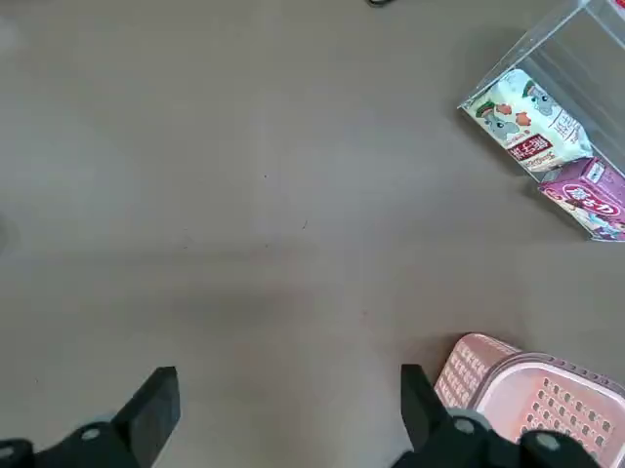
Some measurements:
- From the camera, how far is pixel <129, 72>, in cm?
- approximately 59.2 cm
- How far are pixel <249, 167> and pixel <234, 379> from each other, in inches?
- approximately 14.1 in
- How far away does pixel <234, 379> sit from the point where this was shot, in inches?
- approximately 25.1 in
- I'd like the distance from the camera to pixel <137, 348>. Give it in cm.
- approximately 63.2 cm
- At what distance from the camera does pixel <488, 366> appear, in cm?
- approximately 49.9 cm
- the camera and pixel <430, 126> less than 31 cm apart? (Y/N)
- N
